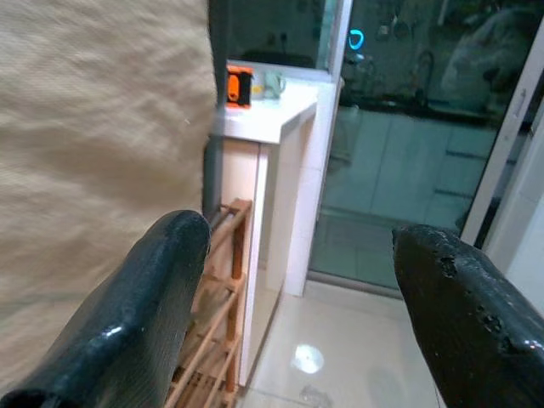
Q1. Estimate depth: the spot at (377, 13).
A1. around 1.084 m

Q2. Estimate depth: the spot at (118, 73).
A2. around 0.258 m

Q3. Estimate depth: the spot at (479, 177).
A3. around 1.187 m

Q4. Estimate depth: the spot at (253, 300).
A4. around 0.801 m

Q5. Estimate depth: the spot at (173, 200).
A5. around 0.383 m

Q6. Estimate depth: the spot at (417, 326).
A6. around 0.086 m

